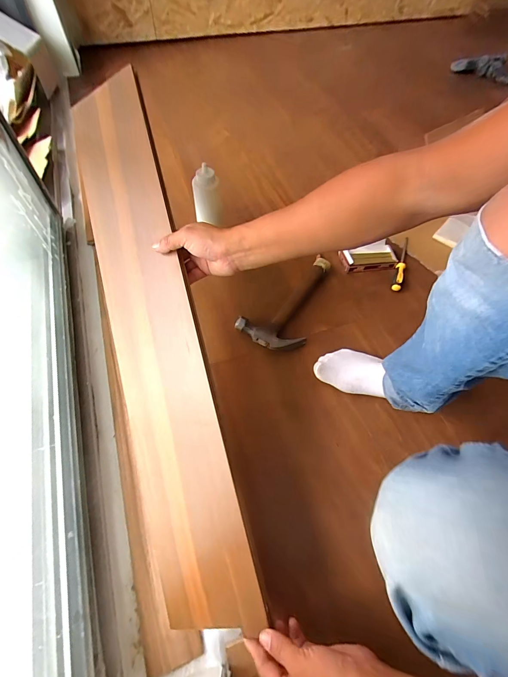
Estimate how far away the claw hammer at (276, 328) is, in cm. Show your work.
Edge pixels: (239, 331), (329, 261)
Real span parallel to the image plane ≈ 26.5 cm
Span in pixels = √((329 − 239)² + (331 − 261)²) = 114 px
Focal length ≈ 310 px
Depth = focal length × real span ÷ span in pixels = 310 × 26.5 ÷ 114 = 72.1 cm
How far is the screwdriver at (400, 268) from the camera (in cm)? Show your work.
Edge pixels: (407, 238), (396, 292)
Real span parallel to the image plane ≈ 14.4 cm
Span in pixels = √((407 − 396)² + (292 − 238)²) = 55 px
Depth = focal length × real span ÷ span in pixels = 310 × 14.4 ÷ 55 = 81.2 cm
